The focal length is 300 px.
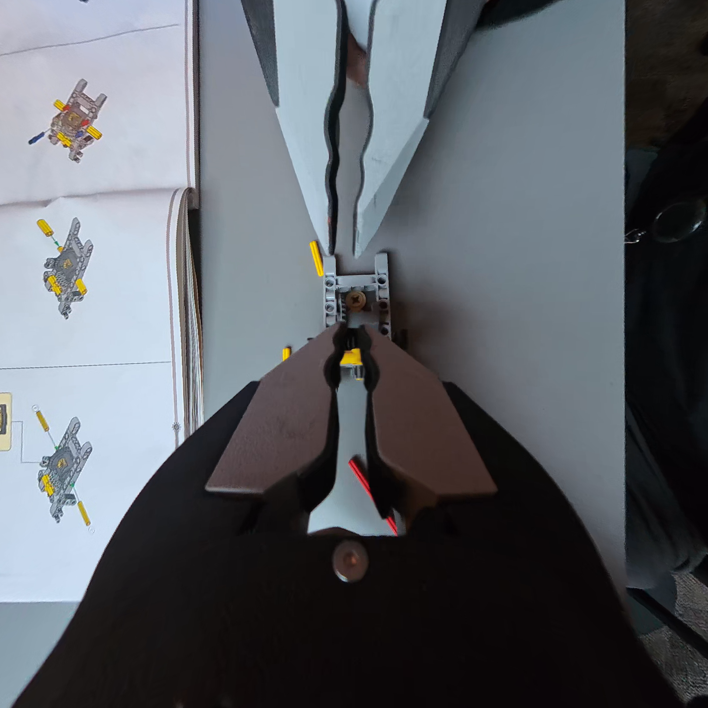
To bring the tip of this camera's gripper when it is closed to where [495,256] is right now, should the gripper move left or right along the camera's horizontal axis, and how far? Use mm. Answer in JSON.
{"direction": "right", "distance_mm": 89}

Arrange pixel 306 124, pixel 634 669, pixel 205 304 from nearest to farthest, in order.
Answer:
pixel 634 669 < pixel 306 124 < pixel 205 304

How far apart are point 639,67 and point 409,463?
1.43m

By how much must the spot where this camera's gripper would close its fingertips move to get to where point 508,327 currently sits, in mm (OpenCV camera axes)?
(95, -1, 30)

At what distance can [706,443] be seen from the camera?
22.0cm

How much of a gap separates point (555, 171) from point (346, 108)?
143mm

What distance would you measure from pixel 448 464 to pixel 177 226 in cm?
20.7

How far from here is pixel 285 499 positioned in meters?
0.07

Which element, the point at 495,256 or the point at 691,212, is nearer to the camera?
the point at 495,256

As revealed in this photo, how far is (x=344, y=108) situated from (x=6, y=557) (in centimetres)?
37.7

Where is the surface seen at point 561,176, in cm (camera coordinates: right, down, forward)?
(13.0, -11.1, 18.6)

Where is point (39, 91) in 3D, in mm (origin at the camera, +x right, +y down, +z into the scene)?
(-237, -198, 224)

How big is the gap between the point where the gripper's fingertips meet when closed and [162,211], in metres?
0.15

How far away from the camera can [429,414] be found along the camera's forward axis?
0.08 meters

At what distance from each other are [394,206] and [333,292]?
72 millimetres

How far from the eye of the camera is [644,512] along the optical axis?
26.1 centimetres

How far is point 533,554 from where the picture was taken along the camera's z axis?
0.05m

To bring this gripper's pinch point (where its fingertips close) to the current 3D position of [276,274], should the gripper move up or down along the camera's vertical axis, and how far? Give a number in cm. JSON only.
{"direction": "up", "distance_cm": 3.8}

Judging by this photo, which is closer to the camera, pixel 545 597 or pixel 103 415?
pixel 545 597

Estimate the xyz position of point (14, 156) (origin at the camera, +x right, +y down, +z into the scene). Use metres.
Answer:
(-0.252, -0.147, 0.221)

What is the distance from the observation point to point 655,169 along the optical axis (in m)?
0.28

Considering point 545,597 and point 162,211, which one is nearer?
point 545,597

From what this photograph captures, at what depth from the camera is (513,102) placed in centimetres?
19.3

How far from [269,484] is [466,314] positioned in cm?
15.8

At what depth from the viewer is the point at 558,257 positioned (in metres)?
0.18

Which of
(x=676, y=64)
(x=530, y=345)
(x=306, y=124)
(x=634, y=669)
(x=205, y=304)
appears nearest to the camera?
(x=634, y=669)

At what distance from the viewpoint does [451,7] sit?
0.343 ft
